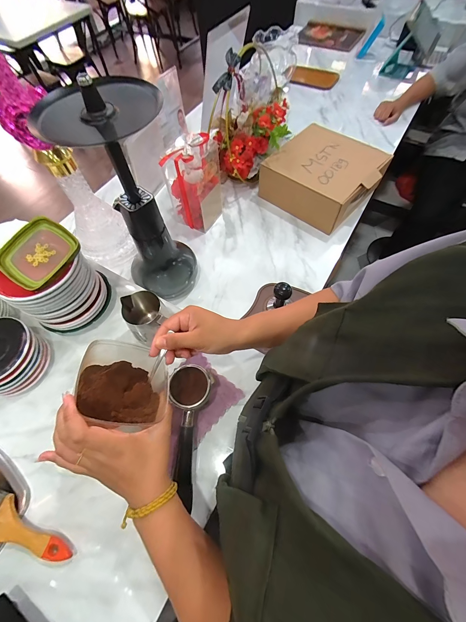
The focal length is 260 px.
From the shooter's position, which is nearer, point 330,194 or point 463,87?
point 330,194

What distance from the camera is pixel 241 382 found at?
46.7cm

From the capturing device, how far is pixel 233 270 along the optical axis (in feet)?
2.220

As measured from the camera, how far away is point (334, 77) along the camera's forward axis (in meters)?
1.218

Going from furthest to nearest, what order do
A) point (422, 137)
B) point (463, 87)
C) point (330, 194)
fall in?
point (422, 137)
point (463, 87)
point (330, 194)

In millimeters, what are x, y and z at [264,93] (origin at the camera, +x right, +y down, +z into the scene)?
(134, -929, 1136)

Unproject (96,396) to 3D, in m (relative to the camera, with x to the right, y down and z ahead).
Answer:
(-0.178, 0.111, 0.330)

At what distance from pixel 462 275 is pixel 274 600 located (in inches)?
10.56

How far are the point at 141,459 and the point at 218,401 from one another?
0.181 metres

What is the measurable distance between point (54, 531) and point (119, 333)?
321 millimetres

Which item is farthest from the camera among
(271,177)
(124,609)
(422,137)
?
(422,137)

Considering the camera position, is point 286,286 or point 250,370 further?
point 286,286

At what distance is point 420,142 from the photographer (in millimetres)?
2059

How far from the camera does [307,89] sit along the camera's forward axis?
3.819 ft

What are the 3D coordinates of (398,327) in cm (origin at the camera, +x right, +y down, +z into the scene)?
(13.7, 1.4, 21.6)

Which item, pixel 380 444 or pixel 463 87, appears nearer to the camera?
pixel 380 444

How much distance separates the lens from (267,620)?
15.6 cm

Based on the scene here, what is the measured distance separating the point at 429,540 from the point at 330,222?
28.05 inches

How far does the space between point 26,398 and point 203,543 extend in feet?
1.345

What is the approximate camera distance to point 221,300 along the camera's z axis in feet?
2.055

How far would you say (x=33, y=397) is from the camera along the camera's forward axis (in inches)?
18.47

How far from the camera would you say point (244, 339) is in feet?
1.197

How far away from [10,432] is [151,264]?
408 mm
